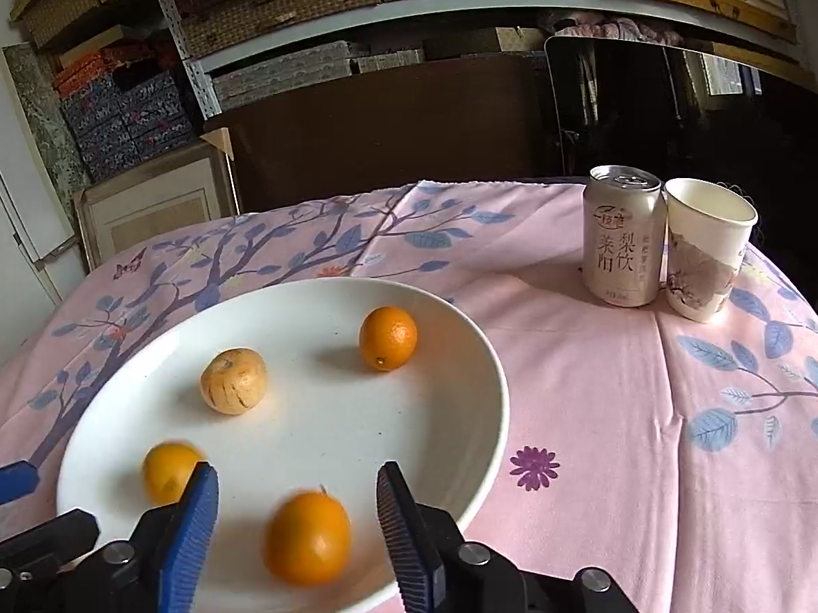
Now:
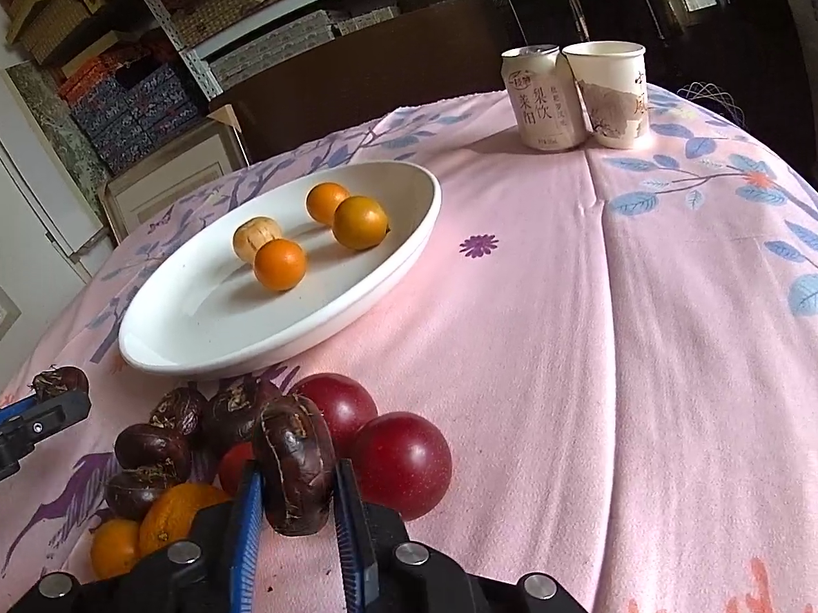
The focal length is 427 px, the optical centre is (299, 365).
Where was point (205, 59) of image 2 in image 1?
[209, 73]
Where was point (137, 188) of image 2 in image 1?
[115, 200]
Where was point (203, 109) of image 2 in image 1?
[198, 127]
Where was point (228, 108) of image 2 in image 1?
[224, 131]
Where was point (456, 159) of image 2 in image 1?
[501, 291]
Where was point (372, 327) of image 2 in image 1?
hidden
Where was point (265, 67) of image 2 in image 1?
[271, 93]
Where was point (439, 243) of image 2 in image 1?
hidden
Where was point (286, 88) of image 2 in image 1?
[290, 121]
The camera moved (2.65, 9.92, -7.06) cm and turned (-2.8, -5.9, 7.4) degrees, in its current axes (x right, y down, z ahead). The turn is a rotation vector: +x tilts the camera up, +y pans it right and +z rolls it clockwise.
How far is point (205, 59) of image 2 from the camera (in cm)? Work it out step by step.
Same point in image 1: (209, 73)
Lens distortion: too large to triangulate
Depth ≈ 105.1 cm
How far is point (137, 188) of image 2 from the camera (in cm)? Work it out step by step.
Same point in image 1: (115, 200)
Lens distortion: too large to triangulate
Depth ≈ 134.4 cm
